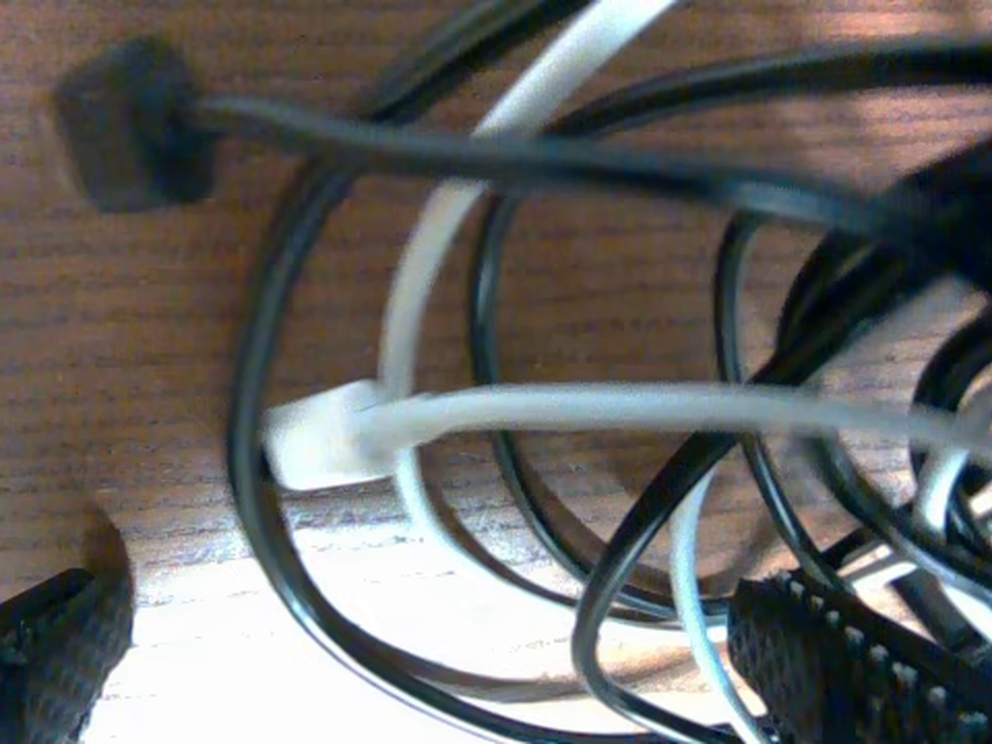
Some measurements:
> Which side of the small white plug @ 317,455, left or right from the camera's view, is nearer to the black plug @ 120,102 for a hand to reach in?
left
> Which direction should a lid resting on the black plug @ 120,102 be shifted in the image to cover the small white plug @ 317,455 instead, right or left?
right
